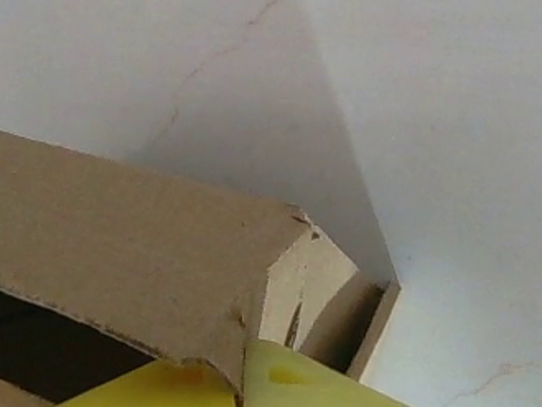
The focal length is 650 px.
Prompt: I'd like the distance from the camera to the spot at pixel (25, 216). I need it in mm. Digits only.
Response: 98

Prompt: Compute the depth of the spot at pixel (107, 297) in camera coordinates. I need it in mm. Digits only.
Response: 81

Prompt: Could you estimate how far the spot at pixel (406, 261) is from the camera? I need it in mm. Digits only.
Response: 256

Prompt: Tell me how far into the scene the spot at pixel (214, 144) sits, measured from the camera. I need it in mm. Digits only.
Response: 274

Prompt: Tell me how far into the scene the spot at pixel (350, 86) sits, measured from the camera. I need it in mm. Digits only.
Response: 252

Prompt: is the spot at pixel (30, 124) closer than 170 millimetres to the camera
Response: no

